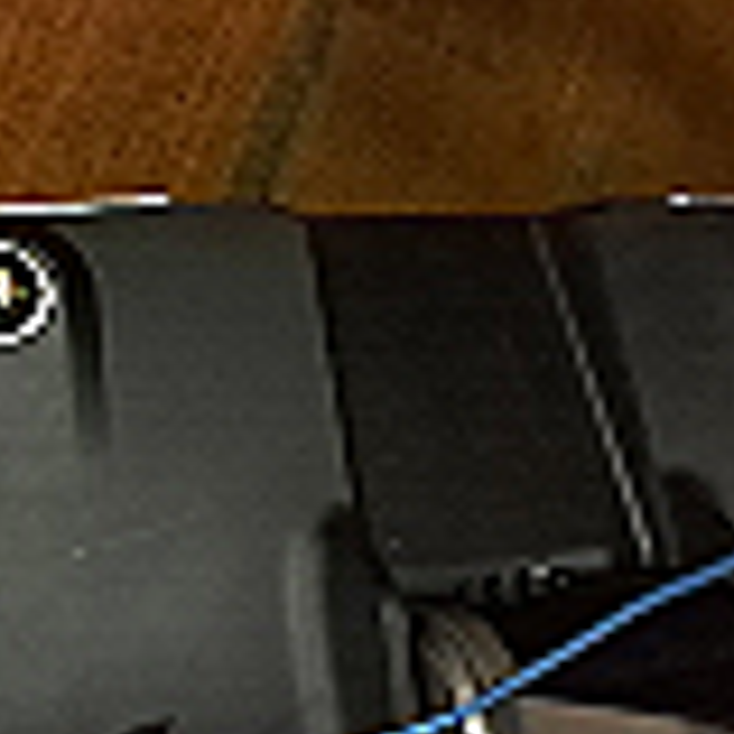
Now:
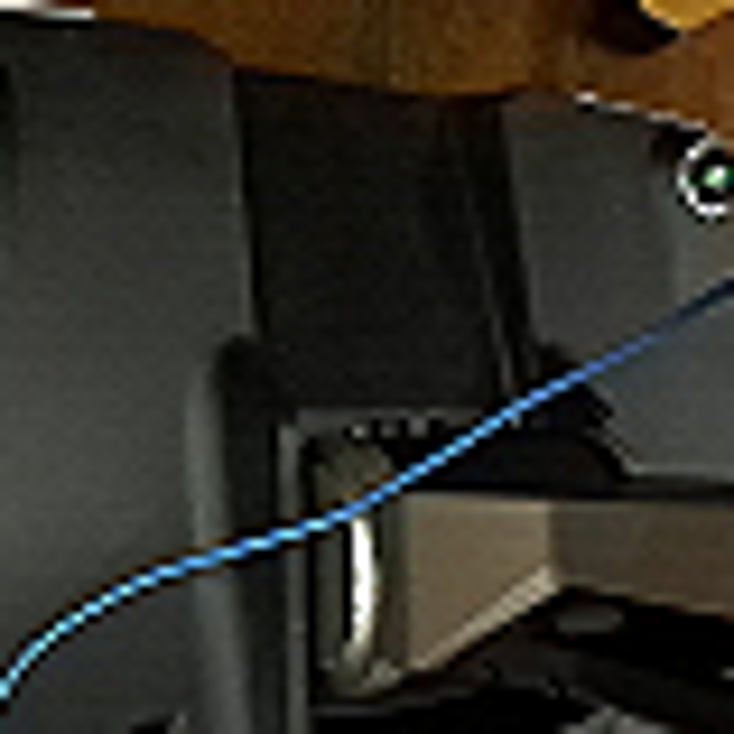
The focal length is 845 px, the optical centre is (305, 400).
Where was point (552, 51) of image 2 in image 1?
out of view
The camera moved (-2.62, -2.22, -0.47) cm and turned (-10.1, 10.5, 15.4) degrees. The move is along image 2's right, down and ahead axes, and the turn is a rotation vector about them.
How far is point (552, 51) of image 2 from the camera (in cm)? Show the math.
In image 1: out of view, so can't triangulate
Estimated depth ~ 94.8 cm
